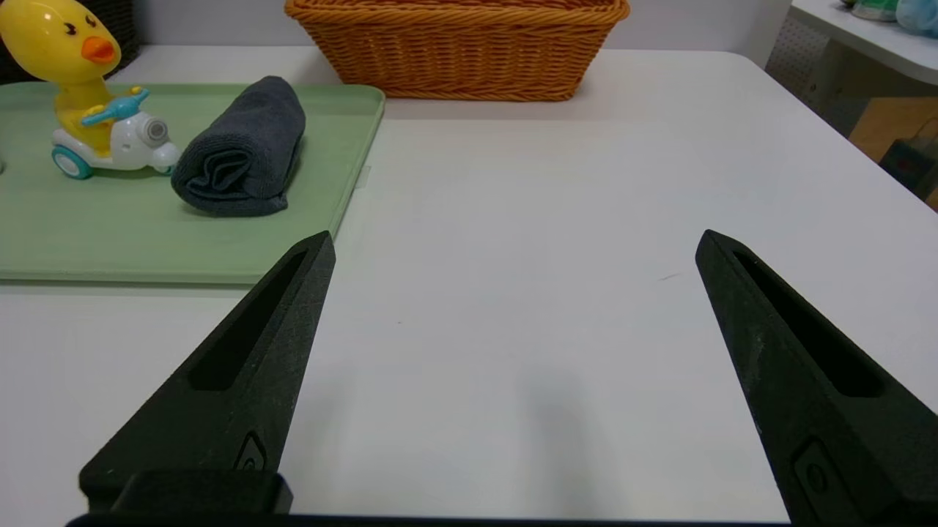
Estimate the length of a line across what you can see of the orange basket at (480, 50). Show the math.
Actual size ≈ 24.1 cm
Edges: (321, 50), (598, 50)
Apparent size = 598 - 321 = 277 px
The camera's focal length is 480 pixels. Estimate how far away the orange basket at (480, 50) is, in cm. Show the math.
Distance from the camera = focal length * actual size / apparent size = 480 * 24.1 / 277 = 41.8 cm
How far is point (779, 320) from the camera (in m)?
0.09
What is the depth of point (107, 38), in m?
0.30
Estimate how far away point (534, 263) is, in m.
0.28
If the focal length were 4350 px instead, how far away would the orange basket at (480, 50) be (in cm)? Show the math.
Distance from the camera = focal length * actual size / apparent size = 4350 * 24.1 / 277 = 378.5 cm
